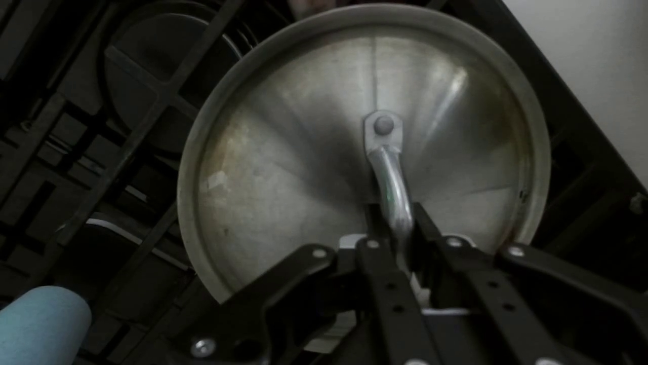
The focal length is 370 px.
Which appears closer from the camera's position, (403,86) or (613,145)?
(403,86)

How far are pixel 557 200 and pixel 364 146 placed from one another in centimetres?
25.9

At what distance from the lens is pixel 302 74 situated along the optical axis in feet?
0.57

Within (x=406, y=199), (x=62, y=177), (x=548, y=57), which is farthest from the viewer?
(x=548, y=57)

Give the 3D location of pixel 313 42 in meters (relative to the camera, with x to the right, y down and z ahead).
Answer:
(-0.006, -0.065, 0.171)

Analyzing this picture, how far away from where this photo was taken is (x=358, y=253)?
0.13 m

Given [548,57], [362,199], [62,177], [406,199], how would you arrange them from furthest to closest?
1. [548,57]
2. [62,177]
3. [362,199]
4. [406,199]

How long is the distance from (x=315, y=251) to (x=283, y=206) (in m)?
0.07

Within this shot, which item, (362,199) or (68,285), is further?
(68,285)

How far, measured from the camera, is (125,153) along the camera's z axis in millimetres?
272

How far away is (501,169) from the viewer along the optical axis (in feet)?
0.63

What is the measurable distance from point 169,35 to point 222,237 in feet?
0.58

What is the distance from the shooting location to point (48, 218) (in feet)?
1.06

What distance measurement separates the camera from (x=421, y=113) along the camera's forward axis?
17.6cm

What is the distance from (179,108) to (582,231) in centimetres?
37.7

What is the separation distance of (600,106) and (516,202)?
0.21 m

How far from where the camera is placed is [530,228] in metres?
0.20

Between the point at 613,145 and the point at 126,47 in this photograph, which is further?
the point at 613,145

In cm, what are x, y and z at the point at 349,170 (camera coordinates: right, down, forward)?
(1.1, -0.7, 17.9)

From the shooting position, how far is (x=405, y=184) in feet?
0.53

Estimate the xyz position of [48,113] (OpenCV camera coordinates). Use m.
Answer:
(-0.190, -0.049, 0.253)

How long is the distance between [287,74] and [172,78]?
0.400 ft

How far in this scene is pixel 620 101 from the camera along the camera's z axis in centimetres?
33.4
